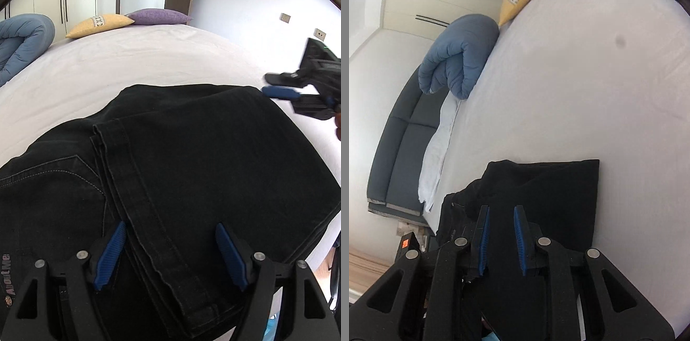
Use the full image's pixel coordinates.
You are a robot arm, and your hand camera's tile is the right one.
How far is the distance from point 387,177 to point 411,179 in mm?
240

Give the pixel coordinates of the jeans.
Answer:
(558, 194)

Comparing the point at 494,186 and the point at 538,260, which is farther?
the point at 494,186

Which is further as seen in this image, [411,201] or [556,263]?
[411,201]

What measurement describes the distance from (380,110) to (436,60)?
1.204 m

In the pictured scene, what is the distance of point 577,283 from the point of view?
0.065 metres

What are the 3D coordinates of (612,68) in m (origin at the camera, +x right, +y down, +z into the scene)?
(0.120, -0.128, 0.147)

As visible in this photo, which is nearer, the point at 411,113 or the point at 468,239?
the point at 468,239

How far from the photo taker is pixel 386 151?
42.09 inches

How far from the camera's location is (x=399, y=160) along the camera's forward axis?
44.77 inches

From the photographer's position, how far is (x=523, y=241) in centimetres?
8.4

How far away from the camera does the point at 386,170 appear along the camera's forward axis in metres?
1.065

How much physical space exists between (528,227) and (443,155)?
3.402 feet

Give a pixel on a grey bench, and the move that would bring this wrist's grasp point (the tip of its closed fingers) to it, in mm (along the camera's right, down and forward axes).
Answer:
(401,162), offset (-1034, -107, 1018)

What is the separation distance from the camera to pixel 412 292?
40mm

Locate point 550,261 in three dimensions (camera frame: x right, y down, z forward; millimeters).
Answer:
(15, 42, 66)

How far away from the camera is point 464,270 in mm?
63

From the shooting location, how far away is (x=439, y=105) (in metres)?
1.318

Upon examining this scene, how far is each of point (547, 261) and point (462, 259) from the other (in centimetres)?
4.2
